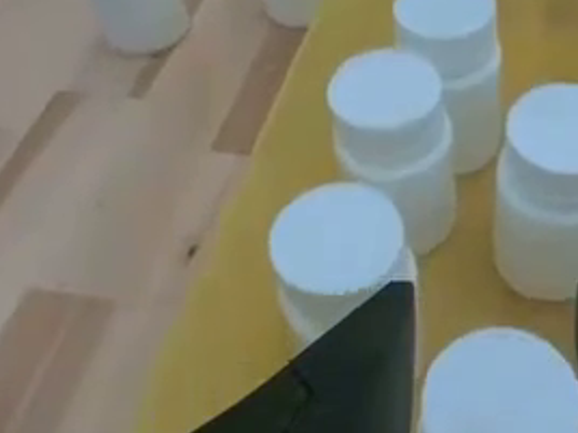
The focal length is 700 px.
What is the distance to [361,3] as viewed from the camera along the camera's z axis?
26.7cm

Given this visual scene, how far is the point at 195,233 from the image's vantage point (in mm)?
287

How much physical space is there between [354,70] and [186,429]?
0.114 meters

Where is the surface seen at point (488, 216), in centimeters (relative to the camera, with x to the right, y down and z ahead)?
(7.6, 0.0, 26.0)

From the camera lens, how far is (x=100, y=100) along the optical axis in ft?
1.132

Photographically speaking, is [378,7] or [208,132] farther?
[208,132]

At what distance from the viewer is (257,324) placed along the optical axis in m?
0.211

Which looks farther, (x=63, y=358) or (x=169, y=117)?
(x=169, y=117)

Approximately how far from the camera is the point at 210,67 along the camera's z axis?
1.128ft

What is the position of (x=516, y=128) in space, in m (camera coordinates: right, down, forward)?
(0.065, -0.025, 0.193)

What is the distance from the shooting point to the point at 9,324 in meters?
0.280

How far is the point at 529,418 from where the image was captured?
0.146 meters

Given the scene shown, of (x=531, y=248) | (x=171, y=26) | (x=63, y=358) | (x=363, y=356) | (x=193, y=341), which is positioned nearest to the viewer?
(x=363, y=356)

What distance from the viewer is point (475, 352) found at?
0.517 feet

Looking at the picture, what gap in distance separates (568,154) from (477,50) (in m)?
0.059

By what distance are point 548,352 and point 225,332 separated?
8.7 centimetres

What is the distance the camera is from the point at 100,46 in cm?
36.9

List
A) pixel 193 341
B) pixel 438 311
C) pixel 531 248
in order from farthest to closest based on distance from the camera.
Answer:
1. pixel 438 311
2. pixel 531 248
3. pixel 193 341

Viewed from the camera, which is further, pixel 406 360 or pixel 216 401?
pixel 216 401

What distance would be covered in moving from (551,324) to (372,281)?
0.090 metres

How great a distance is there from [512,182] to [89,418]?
15.8 cm

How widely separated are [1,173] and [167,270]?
0.098 m

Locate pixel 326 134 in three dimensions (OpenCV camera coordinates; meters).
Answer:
(0.013, -0.028, 0.239)
